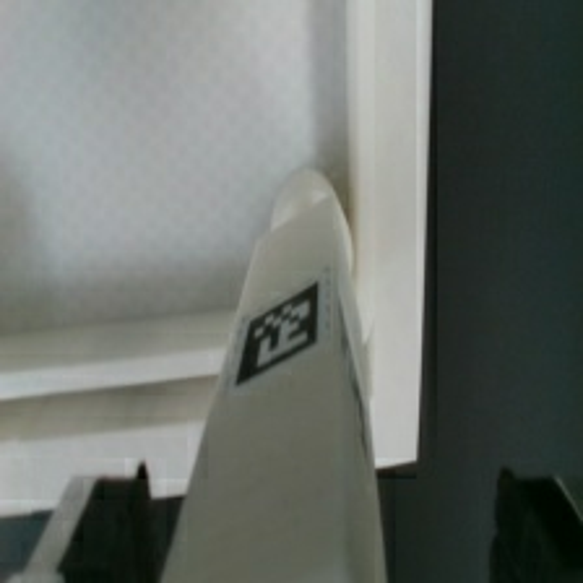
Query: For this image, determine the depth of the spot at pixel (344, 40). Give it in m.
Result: Estimated at 0.17 m.
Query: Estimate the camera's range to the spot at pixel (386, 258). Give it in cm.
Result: 17 cm from the camera.
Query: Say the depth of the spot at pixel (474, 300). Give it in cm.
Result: It's 20 cm away.
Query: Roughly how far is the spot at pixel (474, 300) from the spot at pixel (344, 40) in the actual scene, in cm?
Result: About 10 cm, straight-line.
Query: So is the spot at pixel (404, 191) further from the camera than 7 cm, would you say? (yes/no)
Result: Yes
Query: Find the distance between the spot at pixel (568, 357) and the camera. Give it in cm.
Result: 21 cm, roughly.
